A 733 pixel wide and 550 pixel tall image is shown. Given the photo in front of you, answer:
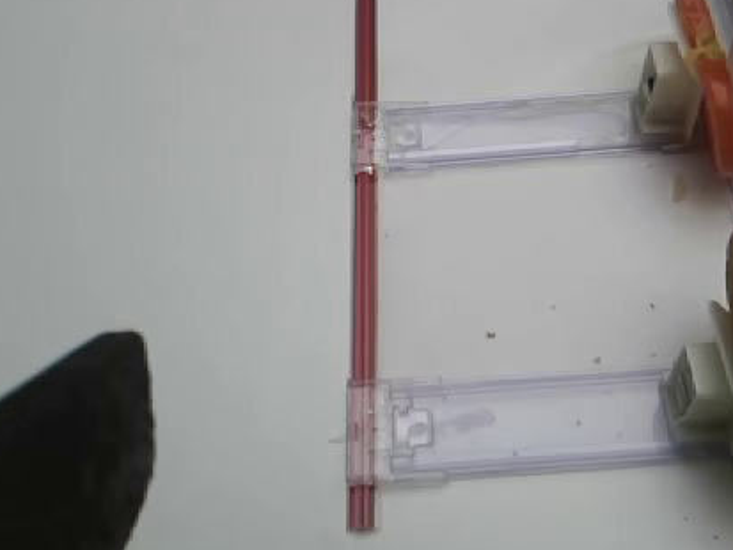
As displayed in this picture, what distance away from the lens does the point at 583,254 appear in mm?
363

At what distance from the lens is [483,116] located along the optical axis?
40.3 cm

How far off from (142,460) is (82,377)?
1.3 cm

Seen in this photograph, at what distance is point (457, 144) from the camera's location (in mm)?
397

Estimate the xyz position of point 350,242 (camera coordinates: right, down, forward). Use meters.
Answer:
(-0.007, -0.014, 0.381)

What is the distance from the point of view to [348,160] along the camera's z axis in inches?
15.78

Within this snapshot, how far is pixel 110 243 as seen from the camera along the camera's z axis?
1.302 ft

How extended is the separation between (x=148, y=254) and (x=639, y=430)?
0.218 meters

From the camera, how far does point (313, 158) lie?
1.326ft

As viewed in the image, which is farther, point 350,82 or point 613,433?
point 350,82

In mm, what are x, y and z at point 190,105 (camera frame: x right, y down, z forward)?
(-86, -83, 429)

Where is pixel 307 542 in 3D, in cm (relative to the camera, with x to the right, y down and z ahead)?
(-2.0, 9.4, 32.6)

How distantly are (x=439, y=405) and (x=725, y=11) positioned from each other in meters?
0.239

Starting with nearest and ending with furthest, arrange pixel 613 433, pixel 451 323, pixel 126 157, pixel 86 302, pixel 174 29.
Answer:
pixel 613 433 < pixel 451 323 < pixel 86 302 < pixel 126 157 < pixel 174 29

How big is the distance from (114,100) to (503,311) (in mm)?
222

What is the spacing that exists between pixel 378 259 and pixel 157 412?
26.9 cm

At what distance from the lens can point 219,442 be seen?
1.140 feet

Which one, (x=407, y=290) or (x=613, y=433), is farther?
(x=407, y=290)

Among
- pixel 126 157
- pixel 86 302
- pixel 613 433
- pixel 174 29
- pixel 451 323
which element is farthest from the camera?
pixel 174 29

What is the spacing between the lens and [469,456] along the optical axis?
1.085ft

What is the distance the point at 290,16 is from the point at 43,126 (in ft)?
0.433

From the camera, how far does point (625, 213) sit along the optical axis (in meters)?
0.369

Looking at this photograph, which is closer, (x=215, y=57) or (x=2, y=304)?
(x=2, y=304)
